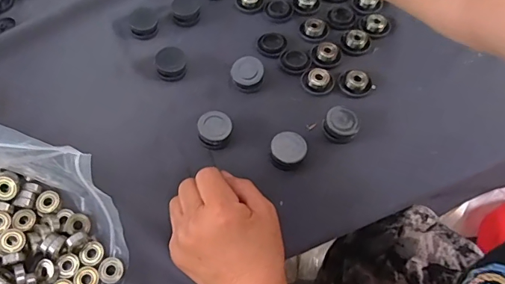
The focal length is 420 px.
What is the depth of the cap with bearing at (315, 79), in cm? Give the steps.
Edges: (301, 81), (334, 81)
Actual span ~ 3.4 cm
Apparent span = 334 - 301 = 33 px
Distance from the camera = focal length * actual span / apparent span = 420 * 3.4 / 33 = 43.3 cm
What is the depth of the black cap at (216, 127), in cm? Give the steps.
Edges: (214, 110), (214, 149)
Actual span ~ 3.7 cm
Apparent span = 149 - 110 = 39 px
Distance from the camera = focal length * actual span / apparent span = 420 * 3.7 / 39 = 39.8 cm
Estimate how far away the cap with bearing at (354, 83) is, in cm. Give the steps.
Edges: (339, 84), (372, 84)
Actual span ~ 3.5 cm
Apparent span = 372 - 339 = 33 px
Distance from the camera = focal length * actual span / apparent span = 420 * 3.5 / 33 = 44.5 cm
